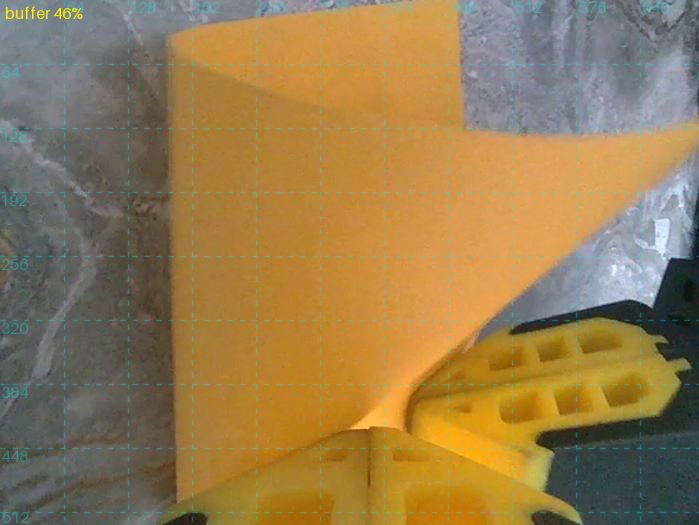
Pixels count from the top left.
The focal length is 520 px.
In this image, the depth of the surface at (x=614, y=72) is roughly 19.3 cm.
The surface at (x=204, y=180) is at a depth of 7.8 cm.
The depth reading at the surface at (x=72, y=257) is 7.3 cm.
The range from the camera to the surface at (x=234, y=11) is 8.2 cm.
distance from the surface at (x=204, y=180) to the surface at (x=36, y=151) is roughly 2.2 cm
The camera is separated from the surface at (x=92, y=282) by 7.6 cm.
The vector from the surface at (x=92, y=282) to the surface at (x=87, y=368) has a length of 1.3 cm.
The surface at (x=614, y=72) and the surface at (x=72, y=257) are 19.6 cm apart.
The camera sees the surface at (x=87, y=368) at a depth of 7.8 cm.
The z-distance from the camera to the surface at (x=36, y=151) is 6.7 cm.
